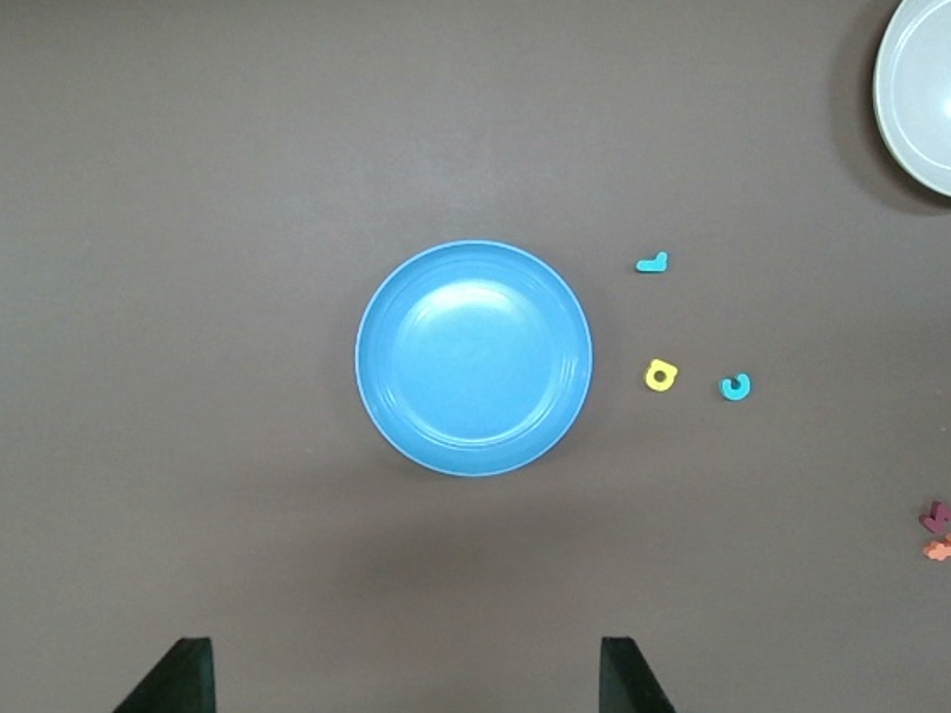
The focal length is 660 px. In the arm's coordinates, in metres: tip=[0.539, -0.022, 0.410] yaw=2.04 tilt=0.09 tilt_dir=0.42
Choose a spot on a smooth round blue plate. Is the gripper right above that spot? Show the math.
Smooth round blue plate: at (474, 359)
Spot straight below the gripper: (440, 391)
Gap right in the image ≈ 0.030 m
Gap up in the image ≈ 0.028 m
Image right, in the arm's axes = (cos(yaw), sin(yaw)) = (cos(2.04), sin(2.04)) = (-0.452, 0.892)
Image up, in the arm's axes = (-sin(yaw), cos(yaw)) = (-0.892, -0.452)
Move = gap right · image right + gap up · image up = 0.030 · (-0.452, 0.892) + 0.028 · (-0.892, -0.452) = (-0.039, 0.014) m
Target = tip + move = (0.539, -0.022) + (-0.039, 0.014) = (0.500, -0.008) m
Distance to move = √((-0.039)² + 0.014²) = 0.041 m
Lined up (within 0.02 m)? 0.041 ≥ 0.02, so no
